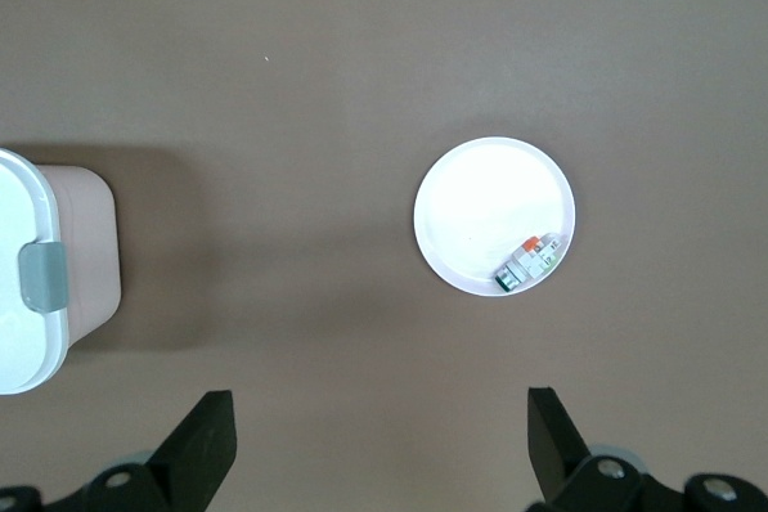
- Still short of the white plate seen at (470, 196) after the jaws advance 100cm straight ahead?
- no
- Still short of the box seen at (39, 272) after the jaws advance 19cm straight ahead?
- yes
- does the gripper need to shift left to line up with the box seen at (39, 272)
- yes
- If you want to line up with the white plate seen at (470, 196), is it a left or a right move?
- Right, as far as I can tell.
